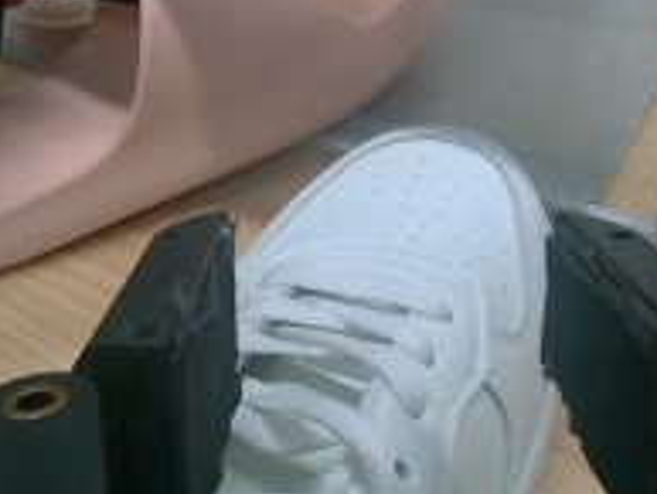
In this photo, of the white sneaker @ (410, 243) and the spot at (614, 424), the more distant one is the white sneaker @ (410, 243).
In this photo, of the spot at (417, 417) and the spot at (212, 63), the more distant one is the spot at (212, 63).
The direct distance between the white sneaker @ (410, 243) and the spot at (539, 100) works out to fifteen centimetres.
